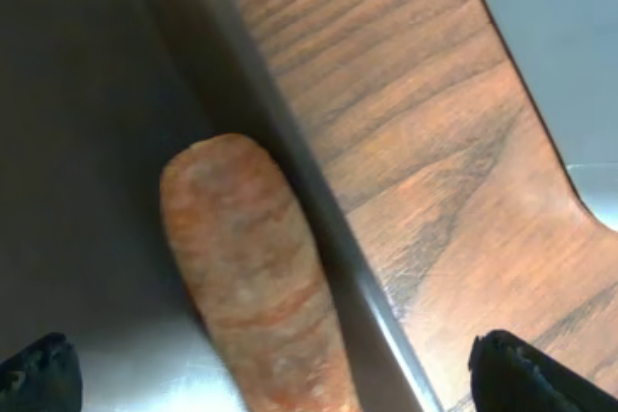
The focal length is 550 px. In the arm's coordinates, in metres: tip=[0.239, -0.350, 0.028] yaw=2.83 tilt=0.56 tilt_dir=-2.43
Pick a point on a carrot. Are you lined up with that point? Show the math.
Carrot: pixel (240, 236)
Going straight down, the gripper lands at: (248, 342)
Error right in the picture ≈ -0.003 m
Error up in the picture ≈ 0.021 m
Picture right, in the arm's axes = (cos(yaw), sin(yaw)) = (cos(2.83), sin(2.83)) = (-0.952, 0.307)
Picture up, in the arm's axes = (-sin(yaw), cos(yaw)) = (-0.307, -0.952)
Move = error right * picture right + error up * picture up = -0.003 * (-0.952, 0.307) + 0.021 * (-0.307, -0.952) = (-0.004, -0.021) m
Goal = tip + move = (0.239, -0.350) + (-0.004, -0.021) = (0.235, -0.371) m
Length of the move = sqrt((-0.004)^2 + (-0.021)^2) = 0.021 m
Lined up (within 0.02 m)? 0.021 >= 0.02, so no
